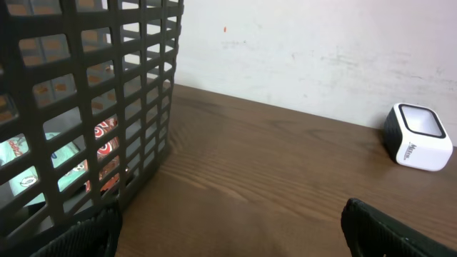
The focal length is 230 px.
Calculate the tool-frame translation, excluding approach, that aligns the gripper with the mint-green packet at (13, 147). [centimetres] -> Go 26.1 centimetres to the left and 7.0 centimetres down.
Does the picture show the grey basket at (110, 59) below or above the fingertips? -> The grey basket at (110, 59) appears above the fingertips in the picture.
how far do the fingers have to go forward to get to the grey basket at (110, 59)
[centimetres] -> Around 9.8 centimetres to go.
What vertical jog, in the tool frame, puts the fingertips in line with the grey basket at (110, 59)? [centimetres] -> The TCP, moving up or down in the gripper frame to center on the grey basket at (110, 59), needs to go 4.4 centimetres up.
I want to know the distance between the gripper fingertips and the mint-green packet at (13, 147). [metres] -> I estimate 0.318 metres.
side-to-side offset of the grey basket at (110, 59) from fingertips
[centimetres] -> It's 8.5 centimetres to the left.
